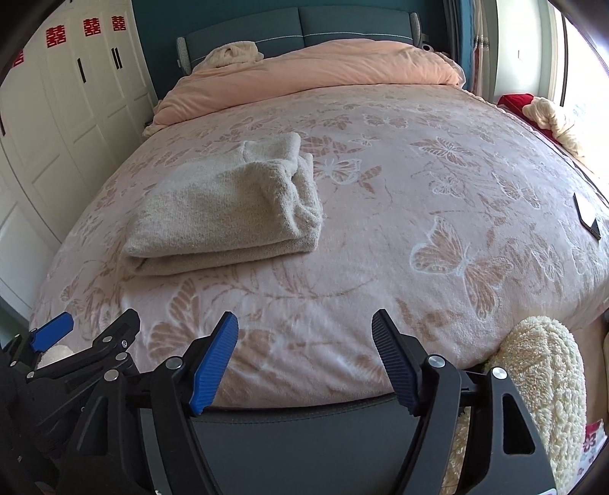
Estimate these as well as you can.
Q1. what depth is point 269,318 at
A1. 215 mm

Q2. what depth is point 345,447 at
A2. 156 mm

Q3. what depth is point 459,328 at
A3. 186 mm

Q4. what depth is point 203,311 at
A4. 227 mm

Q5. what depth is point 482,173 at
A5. 335 mm

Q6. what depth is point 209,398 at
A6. 72 mm

